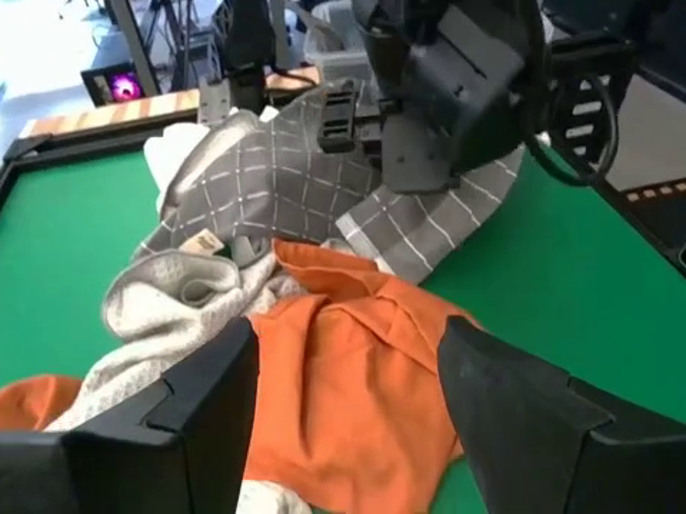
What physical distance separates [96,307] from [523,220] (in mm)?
450

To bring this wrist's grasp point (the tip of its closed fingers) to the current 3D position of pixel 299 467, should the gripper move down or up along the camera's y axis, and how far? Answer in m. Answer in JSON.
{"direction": "down", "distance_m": 0.119}

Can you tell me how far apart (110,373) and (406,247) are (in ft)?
0.91

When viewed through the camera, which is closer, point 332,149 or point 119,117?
point 332,149

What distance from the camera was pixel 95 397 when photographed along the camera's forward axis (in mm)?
324

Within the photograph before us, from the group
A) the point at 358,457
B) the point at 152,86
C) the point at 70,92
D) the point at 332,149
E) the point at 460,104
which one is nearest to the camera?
the point at 460,104

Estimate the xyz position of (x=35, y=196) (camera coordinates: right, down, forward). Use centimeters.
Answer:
(-42.6, -8.4, 60.4)

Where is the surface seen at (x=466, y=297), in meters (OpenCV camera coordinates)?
(0.111, 0.037, 0.431)

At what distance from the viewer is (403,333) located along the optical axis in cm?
34.8

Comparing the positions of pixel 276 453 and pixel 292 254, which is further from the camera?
pixel 292 254

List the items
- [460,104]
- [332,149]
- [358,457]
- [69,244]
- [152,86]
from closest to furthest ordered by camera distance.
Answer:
[460,104] → [358,457] → [332,149] → [69,244] → [152,86]

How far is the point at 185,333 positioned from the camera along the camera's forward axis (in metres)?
0.35

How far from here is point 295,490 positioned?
0.30 meters

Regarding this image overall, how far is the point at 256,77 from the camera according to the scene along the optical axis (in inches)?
25.58

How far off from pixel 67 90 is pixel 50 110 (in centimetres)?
27.3

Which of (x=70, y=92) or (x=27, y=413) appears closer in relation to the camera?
(x=27, y=413)

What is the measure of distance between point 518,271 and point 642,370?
0.13 m

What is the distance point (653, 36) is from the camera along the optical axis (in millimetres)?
733

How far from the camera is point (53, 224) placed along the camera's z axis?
1.820 ft

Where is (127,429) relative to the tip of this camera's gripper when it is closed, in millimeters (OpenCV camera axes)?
(-28, 2, -54)

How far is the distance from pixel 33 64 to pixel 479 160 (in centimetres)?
412.0

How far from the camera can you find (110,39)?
2.17 m

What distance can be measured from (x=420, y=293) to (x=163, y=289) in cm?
21.4

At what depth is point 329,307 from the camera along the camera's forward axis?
0.37m

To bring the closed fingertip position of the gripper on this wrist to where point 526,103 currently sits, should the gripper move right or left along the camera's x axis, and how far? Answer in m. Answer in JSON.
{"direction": "right", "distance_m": 0.094}

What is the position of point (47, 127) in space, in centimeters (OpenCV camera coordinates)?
(-49.8, -21.9, 74.0)

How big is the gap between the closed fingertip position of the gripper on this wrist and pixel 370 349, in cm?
23.9
